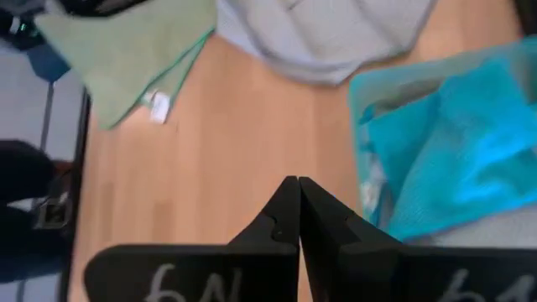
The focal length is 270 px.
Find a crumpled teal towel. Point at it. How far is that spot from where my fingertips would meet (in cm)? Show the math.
Where the fingertips would meet: pixel (293, 197), depth ≈ 10.9 cm
Crumpled teal towel: pixel (453, 151), depth ≈ 25.5 cm
Ahead = object depth − fingertip depth = 25.5 − 10.9 = 14.6 cm
Right of the fingertips ≈ 16.6 cm
Down from the fingertips ≈ -1.8 cm
Total distance = √(ahead² + right² + down²) = √(14.6² + 16.6² + (-1.8)²) = 22.2 cm
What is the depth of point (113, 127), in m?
0.53
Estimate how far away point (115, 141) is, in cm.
52.2
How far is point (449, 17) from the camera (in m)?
0.34
